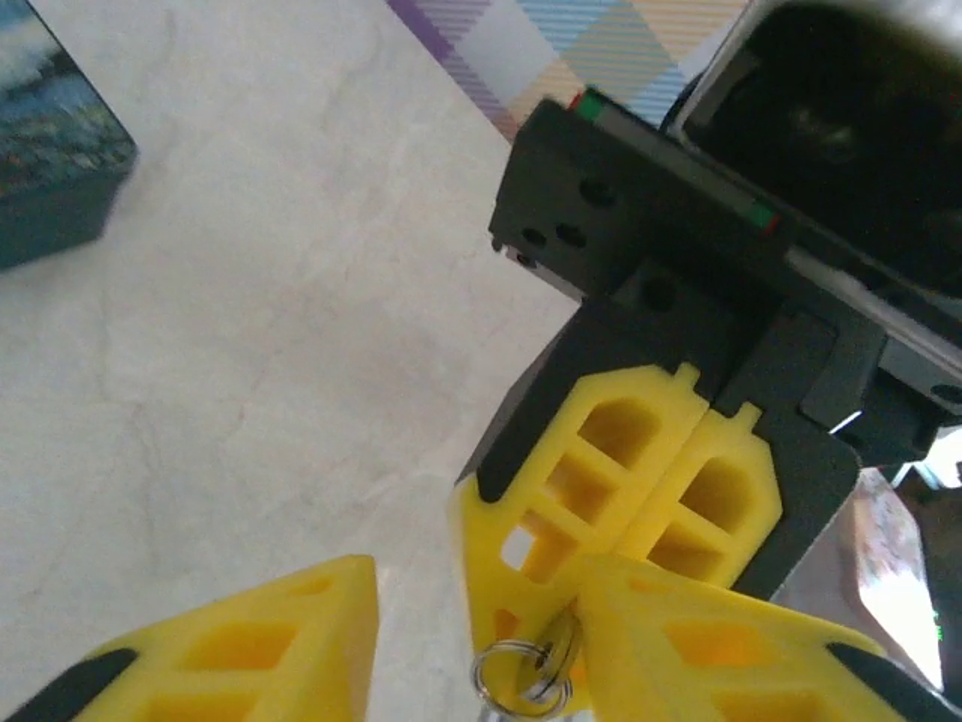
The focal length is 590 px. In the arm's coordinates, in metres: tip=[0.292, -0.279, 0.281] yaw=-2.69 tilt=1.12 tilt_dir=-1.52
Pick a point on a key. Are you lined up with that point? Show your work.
Key: at (559, 634)
Where the gripper would land if it went straight down: (475, 587)
Error right in the picture ≈ 0.013 m
Error up in the picture ≈ -0.007 m
Picture right, in the arm's axes = (cos(yaw), sin(yaw)) = (cos(-2.69), sin(-2.69)) = (-0.900, -0.436)
Picture up, in the arm's axes = (-sin(yaw), cos(yaw)) = (0.436, -0.900)
Move = error right * picture right + error up * picture up = 0.013 * (-0.900, -0.436) + (-0.007) * (0.436, -0.900) = (-0.015, 0.001) m
Target = tip + move = (0.292, -0.279) + (-0.015, 0.001) = (0.277, -0.278) m
Distance to move = sqrt((-0.015)^2 + 0.001^2) = 0.015 m
Lined up (within 0.02 m)? 0.015 < 0.02, so yes
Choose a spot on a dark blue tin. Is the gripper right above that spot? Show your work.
Dark blue tin: at (53, 143)
Where the gripper would land if it went straight down: (475, 587)
Error right in the picture ≈ -0.099 m
Error up in the picture ≈ 0.200 m
Picture right, in the arm's axes = (cos(yaw), sin(yaw)) = (cos(-2.69), sin(-2.69)) = (-0.900, -0.436)
Picture up, in the arm's axes = (-sin(yaw), cos(yaw)) = (0.436, -0.900)
Move = error right * picture right + error up * picture up = -0.099 * (-0.900, -0.436) + 0.200 * (0.436, -0.900) = (0.176, -0.137) m
Target = tip + move = (0.292, -0.279) + (0.176, -0.137) = (0.468, -0.416) m
Distance to move = sqrt(0.176^2 + (-0.137)^2) = 0.223 m
Lined up (within 0.02 m)? 0.223 >= 0.02, so no
